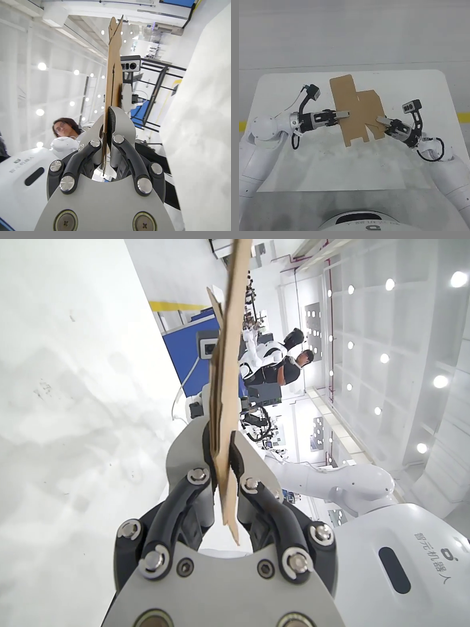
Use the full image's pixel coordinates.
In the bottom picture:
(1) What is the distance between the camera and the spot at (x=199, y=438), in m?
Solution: 0.108
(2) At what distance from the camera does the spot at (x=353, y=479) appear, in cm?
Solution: 48.0
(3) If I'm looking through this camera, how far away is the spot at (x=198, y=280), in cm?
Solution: 372.3
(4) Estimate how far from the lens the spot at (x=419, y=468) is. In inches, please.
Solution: 182.0
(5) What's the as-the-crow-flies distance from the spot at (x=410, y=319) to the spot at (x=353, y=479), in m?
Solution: 5.428
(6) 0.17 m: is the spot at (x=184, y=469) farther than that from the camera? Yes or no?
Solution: no
